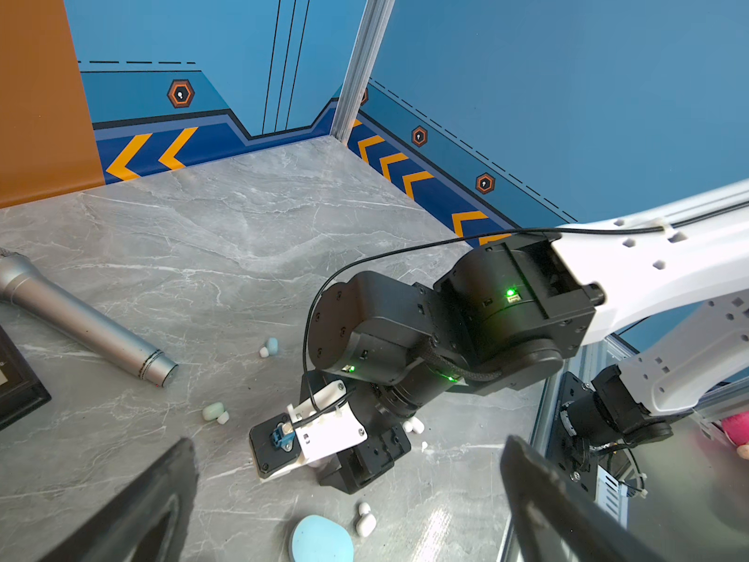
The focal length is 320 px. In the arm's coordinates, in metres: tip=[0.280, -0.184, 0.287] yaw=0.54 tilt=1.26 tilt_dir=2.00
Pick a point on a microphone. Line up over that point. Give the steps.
Microphone: pixel (3, 276)
Where the gripper would land: (247, 557)
Gap right in the image: about -0.286 m
Gap up in the image: about 0.197 m
Image right, in the arm's axes = (cos(yaw), sin(yaw)) = (cos(0.54), sin(0.54)) = (0.858, 0.514)
Image up, in the arm's axes = (-sin(yaw), cos(yaw)) = (-0.514, 0.858)
Move = gap right * image right + gap up * image up = -0.286 * (0.858, 0.514) + 0.197 * (-0.514, 0.858) = (-0.347, 0.022) m
Target = tip + move = (0.280, -0.184) + (-0.347, 0.022) = (-0.067, -0.162) m
Distance to move = sqrt((-0.347)^2 + 0.022^2) = 0.348 m
Lined up before moving (within 0.02 m)? 0.348 >= 0.02, so no
